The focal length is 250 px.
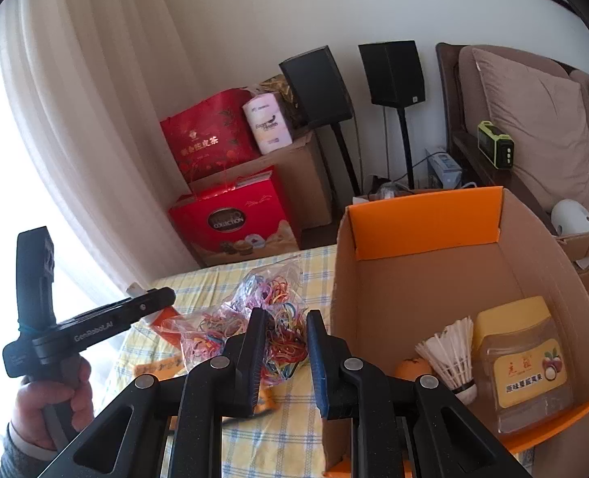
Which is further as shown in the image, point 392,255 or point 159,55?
point 159,55

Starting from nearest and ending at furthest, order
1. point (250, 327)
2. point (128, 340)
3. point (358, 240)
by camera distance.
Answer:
point (250, 327) → point (358, 240) → point (128, 340)

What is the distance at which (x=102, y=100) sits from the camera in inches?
14.61

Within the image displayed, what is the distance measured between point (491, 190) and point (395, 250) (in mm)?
168

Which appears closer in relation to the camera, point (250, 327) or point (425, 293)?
point (250, 327)

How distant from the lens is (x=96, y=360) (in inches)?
16.62

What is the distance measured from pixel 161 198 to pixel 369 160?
2.523ft

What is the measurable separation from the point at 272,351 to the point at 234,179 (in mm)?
593

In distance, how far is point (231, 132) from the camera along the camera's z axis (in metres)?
0.594

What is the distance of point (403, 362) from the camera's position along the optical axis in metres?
0.205

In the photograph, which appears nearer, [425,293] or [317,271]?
[425,293]

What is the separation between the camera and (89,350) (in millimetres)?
412

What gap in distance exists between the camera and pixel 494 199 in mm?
260

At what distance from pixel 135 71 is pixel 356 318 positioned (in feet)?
2.558

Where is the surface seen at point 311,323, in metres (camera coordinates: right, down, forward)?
(0.007, 0.036, 0.103)

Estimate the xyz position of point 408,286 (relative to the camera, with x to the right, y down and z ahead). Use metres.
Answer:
(0.149, 0.060, 0.299)

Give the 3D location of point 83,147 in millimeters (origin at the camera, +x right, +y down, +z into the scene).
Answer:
(-447, -206, 365)

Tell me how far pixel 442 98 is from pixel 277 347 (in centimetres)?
103.7

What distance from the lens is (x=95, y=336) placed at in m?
0.121

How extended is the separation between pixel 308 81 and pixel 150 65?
1.642 feet

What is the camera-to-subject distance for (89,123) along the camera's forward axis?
0.360 m

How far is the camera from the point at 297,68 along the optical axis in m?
0.555

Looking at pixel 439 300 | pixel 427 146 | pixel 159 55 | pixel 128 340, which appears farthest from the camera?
pixel 427 146
